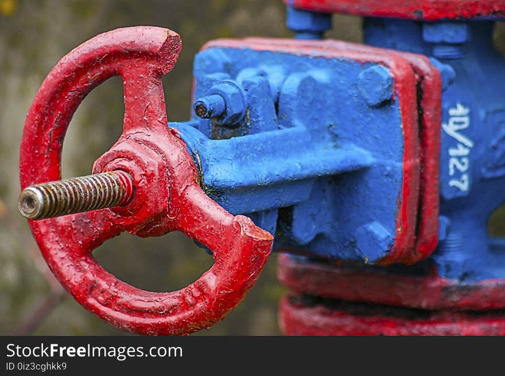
* **the spot at pixel 350,67 vs the metal thread at 76,195 nearer:** metal thread at 76,195
* **Distance (the metal thread at 76,195, the spot at pixel 249,118) (cm):** 16
* **dist the spot at pixel 131,204 to the spot at pixel 350,67 (cm):** 21
* **the spot at pixel 309,53 depth estimate (cm):** 104
* **the spot at pixel 131,204 z distance from camera (cm):** 91
* **the spot at pixel 249,118 depth from viewpoint (cm):** 99
